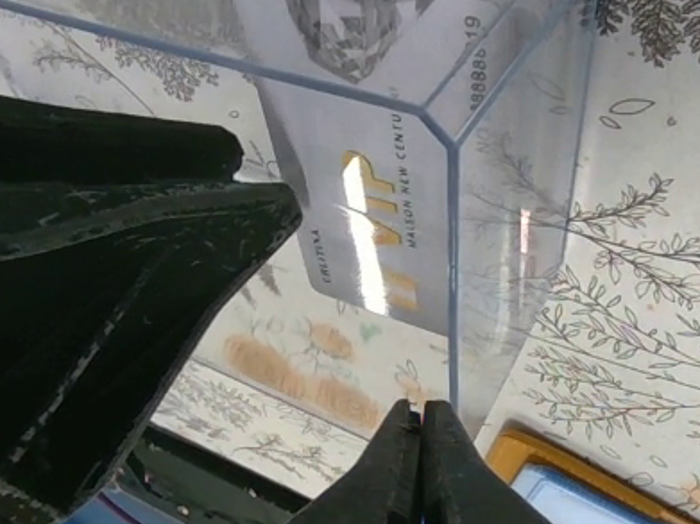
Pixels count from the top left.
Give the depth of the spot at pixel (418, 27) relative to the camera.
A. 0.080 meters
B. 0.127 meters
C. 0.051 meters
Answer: B
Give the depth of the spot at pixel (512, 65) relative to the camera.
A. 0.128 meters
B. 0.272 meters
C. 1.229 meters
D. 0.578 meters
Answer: A
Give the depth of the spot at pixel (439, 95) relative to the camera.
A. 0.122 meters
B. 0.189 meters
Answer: A
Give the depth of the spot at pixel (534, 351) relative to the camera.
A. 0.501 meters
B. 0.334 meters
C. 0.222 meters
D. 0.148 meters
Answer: C
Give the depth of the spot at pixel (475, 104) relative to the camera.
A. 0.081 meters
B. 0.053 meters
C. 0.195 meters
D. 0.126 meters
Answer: D
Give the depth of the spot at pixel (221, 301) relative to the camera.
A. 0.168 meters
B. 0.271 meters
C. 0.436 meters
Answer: A
